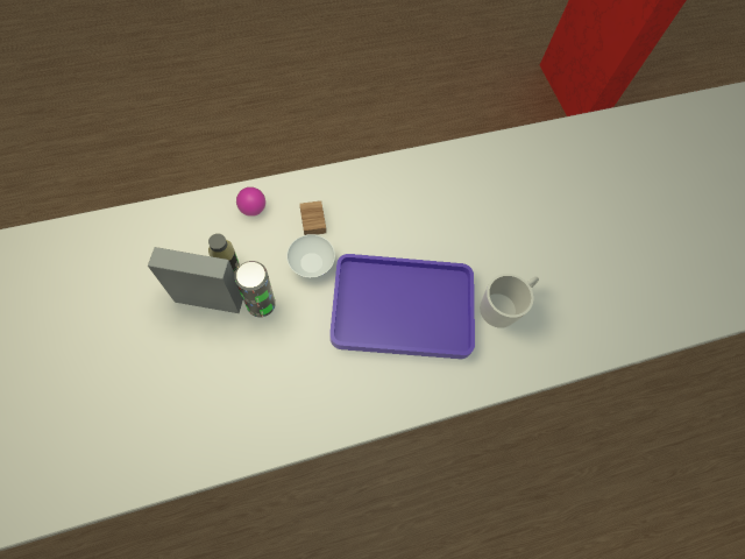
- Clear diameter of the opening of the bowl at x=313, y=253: 86mm
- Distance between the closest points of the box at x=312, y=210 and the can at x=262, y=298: 135mm
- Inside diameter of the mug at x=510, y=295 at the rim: 75mm
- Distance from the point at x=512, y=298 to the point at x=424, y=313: 173mm
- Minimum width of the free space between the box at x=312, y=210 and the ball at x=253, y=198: 65mm
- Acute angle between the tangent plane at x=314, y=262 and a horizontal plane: 1°
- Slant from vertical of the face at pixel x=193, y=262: 90°
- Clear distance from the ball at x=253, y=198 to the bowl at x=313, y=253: 96mm
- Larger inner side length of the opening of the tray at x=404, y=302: 245mm
